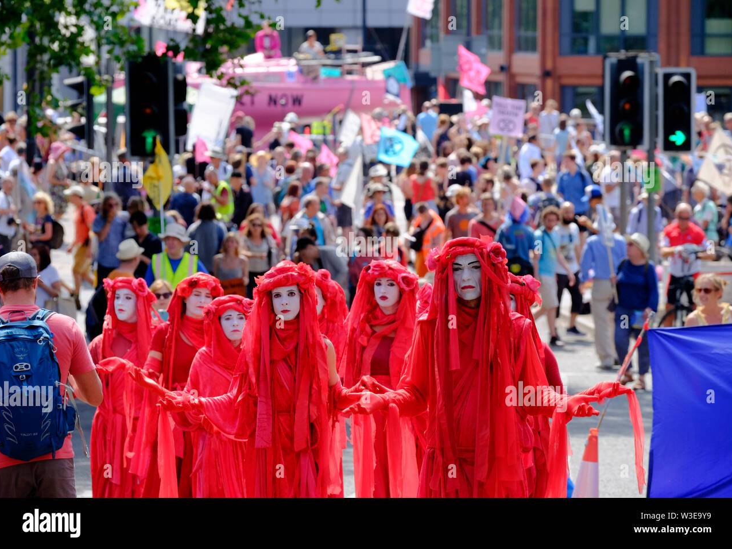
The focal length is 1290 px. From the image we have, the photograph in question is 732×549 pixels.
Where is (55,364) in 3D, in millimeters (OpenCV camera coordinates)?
(-1420, 411, 5931)

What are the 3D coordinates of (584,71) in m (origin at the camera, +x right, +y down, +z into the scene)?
(7.16, -6.64, 42.37)

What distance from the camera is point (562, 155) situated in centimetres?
2270

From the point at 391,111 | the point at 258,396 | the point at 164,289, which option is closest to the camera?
the point at 258,396

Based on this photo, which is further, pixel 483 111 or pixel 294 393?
pixel 483 111

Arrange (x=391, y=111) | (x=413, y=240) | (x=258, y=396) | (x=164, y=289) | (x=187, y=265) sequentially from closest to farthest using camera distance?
(x=258, y=396) < (x=164, y=289) < (x=187, y=265) < (x=413, y=240) < (x=391, y=111)

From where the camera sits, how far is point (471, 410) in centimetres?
637

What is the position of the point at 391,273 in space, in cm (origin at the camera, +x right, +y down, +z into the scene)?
(16, -1, 802)

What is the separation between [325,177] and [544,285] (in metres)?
7.13

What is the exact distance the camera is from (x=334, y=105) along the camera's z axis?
36126 mm

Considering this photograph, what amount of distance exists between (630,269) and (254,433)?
7138 mm

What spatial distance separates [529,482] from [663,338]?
3.96 ft

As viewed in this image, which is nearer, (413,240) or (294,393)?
(294,393)

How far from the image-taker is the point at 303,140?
2583 centimetres

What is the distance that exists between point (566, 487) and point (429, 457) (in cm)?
86

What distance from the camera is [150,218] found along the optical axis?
1478 cm

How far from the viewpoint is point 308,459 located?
260 inches

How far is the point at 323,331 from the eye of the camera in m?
8.80

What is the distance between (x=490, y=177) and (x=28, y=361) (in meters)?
13.1

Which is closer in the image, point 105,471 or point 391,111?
point 105,471

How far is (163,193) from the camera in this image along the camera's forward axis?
1367cm

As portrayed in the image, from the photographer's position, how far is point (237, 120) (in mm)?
29455

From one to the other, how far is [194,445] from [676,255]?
26.8 ft
